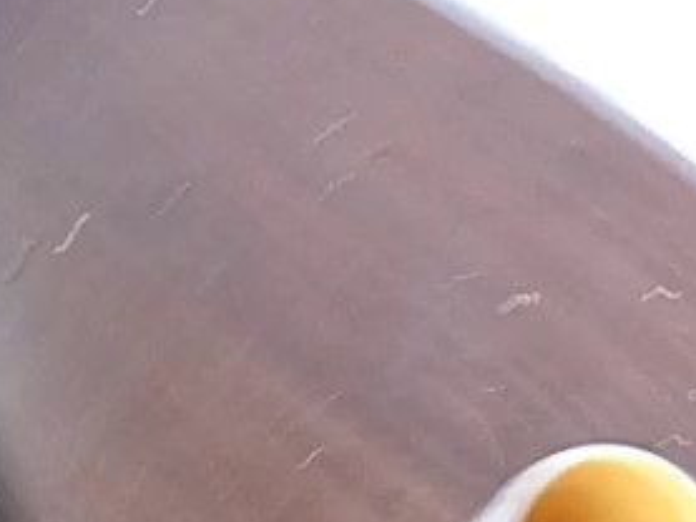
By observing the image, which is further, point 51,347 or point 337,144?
point 337,144

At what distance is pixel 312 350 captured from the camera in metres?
0.399

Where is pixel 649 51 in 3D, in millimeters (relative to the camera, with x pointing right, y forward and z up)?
(188, 496, 129)

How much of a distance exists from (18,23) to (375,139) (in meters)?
0.229

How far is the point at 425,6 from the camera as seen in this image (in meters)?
0.543

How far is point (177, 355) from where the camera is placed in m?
0.386

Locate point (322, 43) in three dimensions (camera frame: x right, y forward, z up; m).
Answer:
(-0.013, 0.509, 0.132)

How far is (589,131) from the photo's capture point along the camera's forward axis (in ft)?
1.665

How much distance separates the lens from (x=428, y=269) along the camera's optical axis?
43.4 centimetres

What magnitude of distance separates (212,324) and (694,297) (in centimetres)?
26.7

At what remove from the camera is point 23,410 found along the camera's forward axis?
35.8 cm

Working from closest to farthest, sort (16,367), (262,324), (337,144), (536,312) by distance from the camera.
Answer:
(16,367)
(262,324)
(536,312)
(337,144)

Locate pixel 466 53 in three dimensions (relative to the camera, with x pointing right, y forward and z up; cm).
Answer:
(7.6, 52.5, 12.9)

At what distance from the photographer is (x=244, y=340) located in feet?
1.299

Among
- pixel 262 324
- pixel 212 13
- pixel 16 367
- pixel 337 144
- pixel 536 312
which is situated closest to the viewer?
pixel 16 367

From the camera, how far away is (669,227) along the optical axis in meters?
0.479

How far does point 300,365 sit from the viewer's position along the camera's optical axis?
394 millimetres

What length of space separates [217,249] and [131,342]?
66 millimetres

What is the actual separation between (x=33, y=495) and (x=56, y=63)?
0.842 feet

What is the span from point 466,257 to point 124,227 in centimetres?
17.5

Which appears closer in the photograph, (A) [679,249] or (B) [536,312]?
(B) [536,312]

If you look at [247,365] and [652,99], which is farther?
[652,99]

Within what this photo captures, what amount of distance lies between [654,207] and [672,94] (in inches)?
3.03
